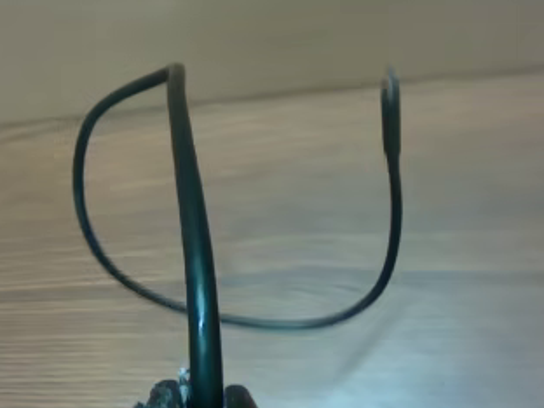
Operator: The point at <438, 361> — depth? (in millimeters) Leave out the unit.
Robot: 375
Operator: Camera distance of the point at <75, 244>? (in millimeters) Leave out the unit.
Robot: 445
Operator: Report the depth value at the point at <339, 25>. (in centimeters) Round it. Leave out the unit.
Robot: 43
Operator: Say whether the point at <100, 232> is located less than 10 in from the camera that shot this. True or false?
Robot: false
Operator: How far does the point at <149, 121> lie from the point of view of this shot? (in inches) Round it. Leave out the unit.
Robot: 19
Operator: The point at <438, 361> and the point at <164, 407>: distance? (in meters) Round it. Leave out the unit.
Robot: 0.33
